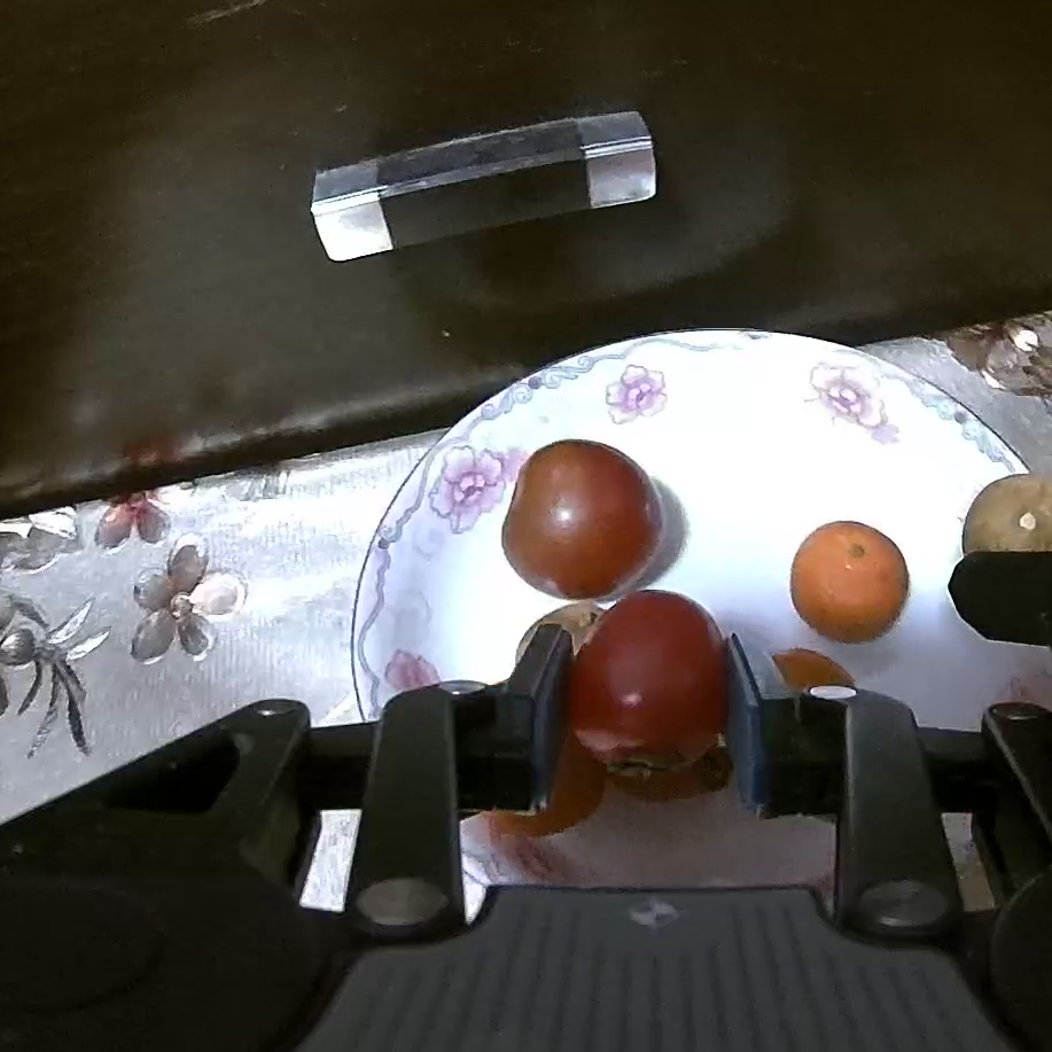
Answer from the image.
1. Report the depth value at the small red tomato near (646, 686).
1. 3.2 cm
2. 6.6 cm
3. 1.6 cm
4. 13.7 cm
4
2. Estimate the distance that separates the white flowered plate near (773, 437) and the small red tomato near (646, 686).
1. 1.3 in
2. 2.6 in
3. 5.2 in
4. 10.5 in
3
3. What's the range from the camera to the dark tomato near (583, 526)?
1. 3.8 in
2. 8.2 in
2
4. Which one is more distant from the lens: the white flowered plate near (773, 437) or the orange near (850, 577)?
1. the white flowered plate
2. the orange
1
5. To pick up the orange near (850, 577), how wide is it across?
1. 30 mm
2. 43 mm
1
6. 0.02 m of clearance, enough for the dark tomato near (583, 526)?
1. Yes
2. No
2
